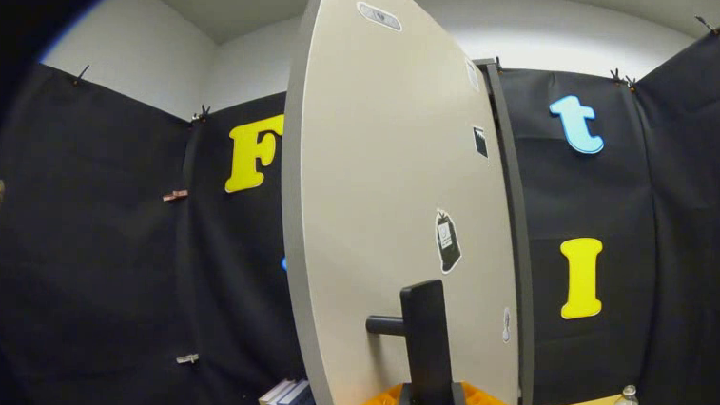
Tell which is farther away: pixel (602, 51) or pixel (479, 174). Pixel (602, 51).
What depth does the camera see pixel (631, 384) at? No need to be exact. Approximately 631mm.
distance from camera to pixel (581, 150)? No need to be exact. Approximately 879mm.
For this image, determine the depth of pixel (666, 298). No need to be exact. Approximately 630mm.
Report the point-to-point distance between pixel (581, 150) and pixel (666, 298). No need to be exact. Approximately 697mm.
